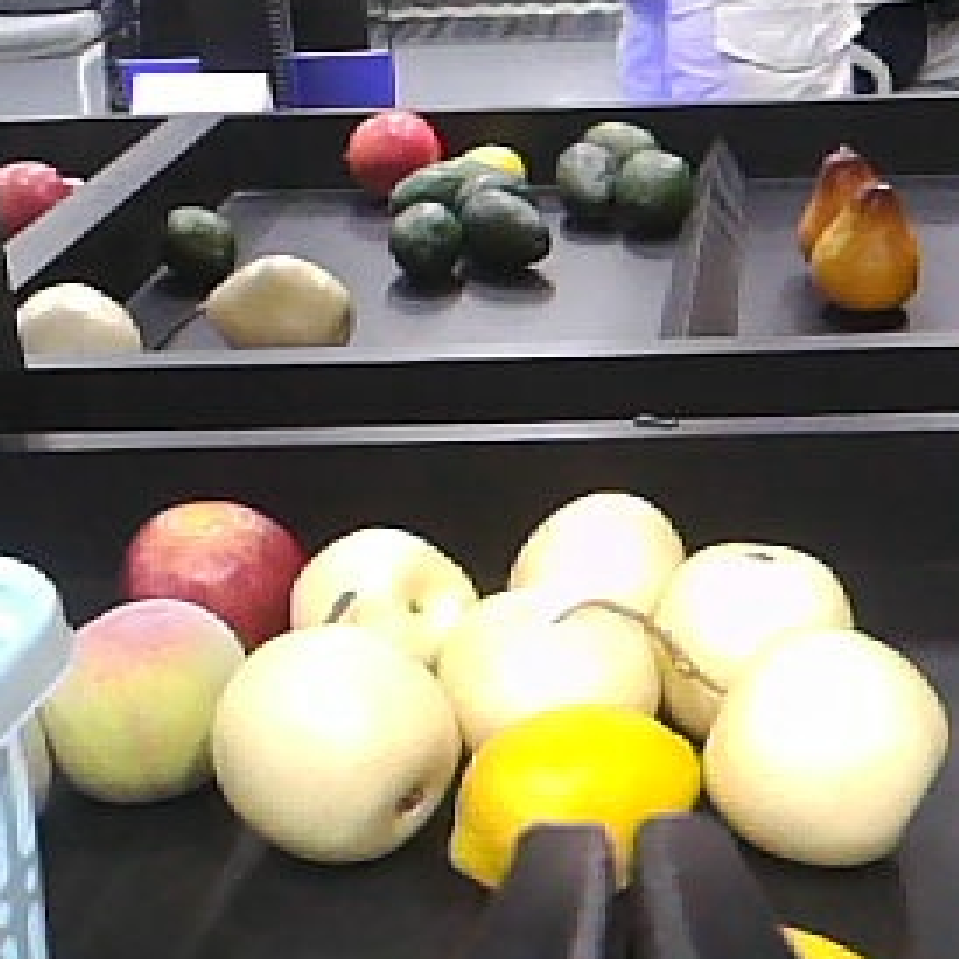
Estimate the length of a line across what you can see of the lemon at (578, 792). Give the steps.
True span ~ 8.2 cm
Edges: (461, 796), (699, 789)
Span in pixels = sqrt((699 - 461)**2 + (796 - 789)**2) = 238 px
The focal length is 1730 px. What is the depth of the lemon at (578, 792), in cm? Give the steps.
Depth = focal length * true span / span in pixels = 1730 * 8.2 / 238 = 59.6 cm
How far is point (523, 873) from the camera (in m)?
0.105
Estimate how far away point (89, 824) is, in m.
0.652
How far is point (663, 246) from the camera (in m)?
1.401
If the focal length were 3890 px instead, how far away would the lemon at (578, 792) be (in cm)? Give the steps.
Depth = focal length * true span / span in pixels = 3890 * 8.2 / 238 = 134.0 cm
